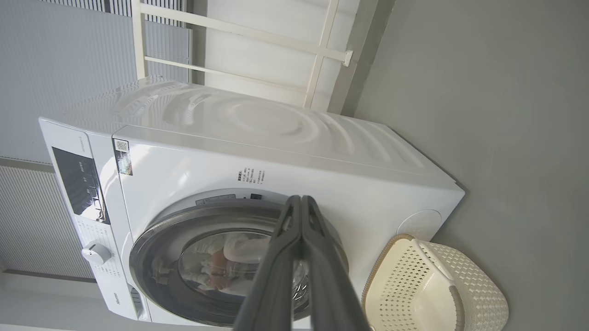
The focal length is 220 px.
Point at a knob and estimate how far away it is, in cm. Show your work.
Position in the image: (95, 253)
Endpoints: (88, 243), (104, 262)
Size in pixels = √((104 − 88)² + (262 − 243)²) = 25 px
Physical size ≈ 4.9 cm
Depth = focal length × physical size / size in pixels = 220 × 4.9 / 25 = 43.1 cm
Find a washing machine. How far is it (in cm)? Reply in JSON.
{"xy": [285, 152], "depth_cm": 41.4}
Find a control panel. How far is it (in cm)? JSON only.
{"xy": [77, 183], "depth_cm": 37.0}
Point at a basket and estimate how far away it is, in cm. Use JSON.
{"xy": [432, 285], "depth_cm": 51.4}
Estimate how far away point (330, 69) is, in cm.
109.7
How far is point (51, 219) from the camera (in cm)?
125.6
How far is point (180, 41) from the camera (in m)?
0.964
